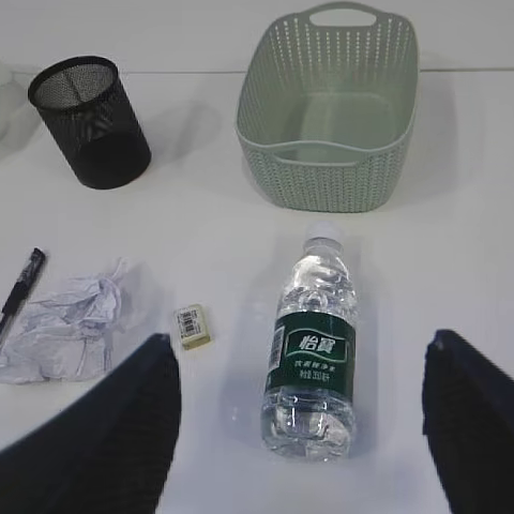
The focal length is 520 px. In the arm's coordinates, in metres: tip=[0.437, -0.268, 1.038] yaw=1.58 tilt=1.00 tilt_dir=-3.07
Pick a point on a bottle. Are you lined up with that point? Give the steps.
Bottle: at (306, 412)
Where the gripper would land if lowered vertically: (331, 495)
Offset right in the image ≈ -0.013 m
Offset up in the image ≈ 0.040 m
Image right, in the arm's axes = (cos(yaw), sin(yaw)) = (cos(1.58), sin(1.58)) = (-0.009, 1.000)
Image up, in the arm's axes = (-sin(yaw), cos(yaw)) = (-1.000, -0.009)
Move = offset right × image right + offset up × image up = -0.013 × (-0.009, 1.000) + 0.040 × (-1.000, -0.009) = (-0.040, -0.013) m
New position = tip + move = (0.437, -0.268) + (-0.040, -0.013) = (0.397, -0.281) m
Length of the move = √((-0.040)² + (-0.013)²) = 0.042 m
Lined up (within 0.02 m)? 0.042 ≥ 0.02, so no
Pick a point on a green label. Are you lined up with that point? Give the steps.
Green label: at (314, 343)
Where the gripper would land if lowered vertically: (331, 495)
Offset right in the image ≈ -0.006 m
Offset up in the image ≈ 0.085 m
Image right, in the arm's axes = (cos(yaw), sin(yaw)) = (cos(1.58), sin(1.58)) = (-0.009, 1.000)
Image up, in the arm's axes = (-sin(yaw), cos(yaw)) = (-1.000, -0.009)
Move = offset right × image right + offset up × image up = -0.006 × (-0.009, 1.000) + 0.085 × (-1.000, -0.009) = (-0.085, -0.007) m
New position = tip + move = (0.437, -0.268) + (-0.085, -0.007) = (0.352, -0.275) m
Length of the move = √((-0.085)² + (-0.007)²) = 0.085 m
Lined up (within 0.02 m)? 0.085 ≥ 0.02, so no
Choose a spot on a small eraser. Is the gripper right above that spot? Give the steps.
Small eraser: at (192, 327)
Where the gripper would land if lowered vertically: (331, 495)
Offset right in the image ≈ -0.105 m
Offset up in the image ≈ 0.123 m
Image right, in the arm's axes = (cos(yaw), sin(yaw)) = (cos(1.58), sin(1.58)) = (-0.009, 1.000)
Image up, in the arm's axes = (-sin(yaw), cos(yaw)) = (-1.000, -0.009)
Move = offset right × image right + offset up × image up = -0.105 × (-0.009, 1.000) + 0.123 × (-1.000, -0.009) = (-0.122, -0.106) m
New position = tip + move = (0.437, -0.268) + (-0.122, -0.106) = (0.315, -0.374) m
Length of the move = √((-0.122)² + (-0.106)²) = 0.162 m
Lined up (within 0.02 m)? 0.162 ≥ 0.02, so no
